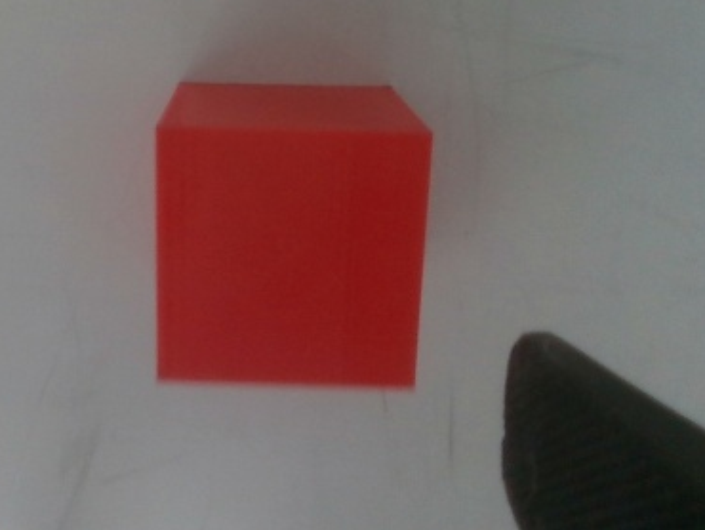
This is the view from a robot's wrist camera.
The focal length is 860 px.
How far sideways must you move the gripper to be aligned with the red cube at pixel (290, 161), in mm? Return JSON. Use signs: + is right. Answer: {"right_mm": 7}
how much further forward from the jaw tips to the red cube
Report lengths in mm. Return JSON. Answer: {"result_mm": 43}
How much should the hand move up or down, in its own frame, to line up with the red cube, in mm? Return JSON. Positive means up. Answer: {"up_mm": 20}
